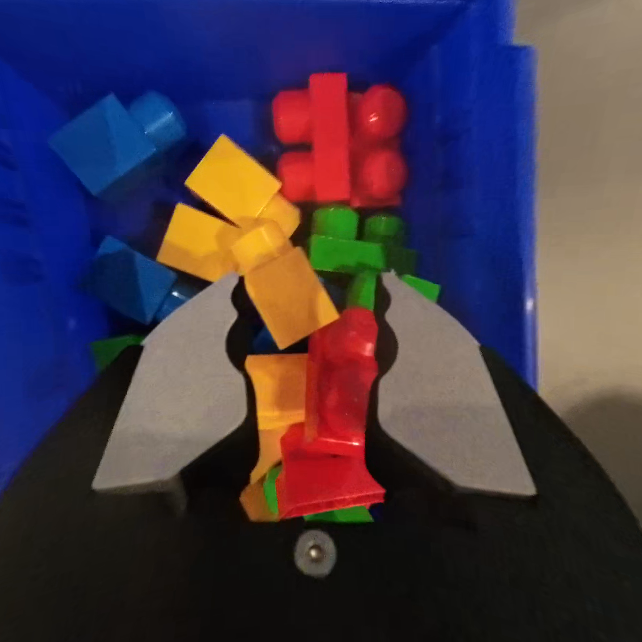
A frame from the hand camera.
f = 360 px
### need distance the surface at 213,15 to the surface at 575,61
25.0 centimeters.

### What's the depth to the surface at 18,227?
13.9 centimeters.

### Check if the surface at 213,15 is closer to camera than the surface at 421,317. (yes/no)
No.

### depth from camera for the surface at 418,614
4.7 centimeters.

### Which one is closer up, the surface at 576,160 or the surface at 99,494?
The surface at 99,494.

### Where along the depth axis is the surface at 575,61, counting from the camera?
24.3 centimeters.

